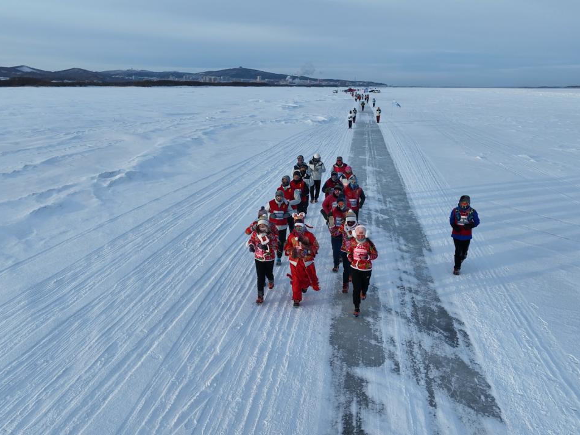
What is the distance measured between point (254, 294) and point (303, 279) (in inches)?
34.1

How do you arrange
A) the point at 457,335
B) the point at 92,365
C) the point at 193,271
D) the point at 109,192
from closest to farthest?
the point at 92,365 → the point at 457,335 → the point at 193,271 → the point at 109,192

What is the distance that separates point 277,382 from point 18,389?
110 inches

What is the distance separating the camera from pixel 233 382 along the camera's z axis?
4.49 meters

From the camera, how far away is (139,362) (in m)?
4.71

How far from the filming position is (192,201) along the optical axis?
10.8 meters

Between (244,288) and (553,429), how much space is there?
4.19 meters

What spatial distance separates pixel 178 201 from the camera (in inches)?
425

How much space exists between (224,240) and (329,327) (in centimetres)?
351

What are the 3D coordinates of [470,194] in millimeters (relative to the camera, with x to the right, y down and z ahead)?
(5253, -667, 12302)

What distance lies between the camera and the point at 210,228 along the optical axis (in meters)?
8.95

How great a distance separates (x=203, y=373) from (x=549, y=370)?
398 centimetres

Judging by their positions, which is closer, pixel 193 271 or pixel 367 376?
pixel 367 376

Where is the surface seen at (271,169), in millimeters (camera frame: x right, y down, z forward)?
(-684, -1727, 14798)

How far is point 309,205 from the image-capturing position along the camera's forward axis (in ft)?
36.8

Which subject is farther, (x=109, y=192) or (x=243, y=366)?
(x=109, y=192)

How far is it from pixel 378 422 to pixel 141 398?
95.3 inches

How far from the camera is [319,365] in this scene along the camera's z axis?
4813 millimetres

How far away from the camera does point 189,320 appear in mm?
5569

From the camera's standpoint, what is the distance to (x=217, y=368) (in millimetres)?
4686

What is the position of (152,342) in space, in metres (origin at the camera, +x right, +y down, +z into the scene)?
(-1.73, 1.57, 5.07)

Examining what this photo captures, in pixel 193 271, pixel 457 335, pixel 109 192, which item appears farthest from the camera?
pixel 109 192
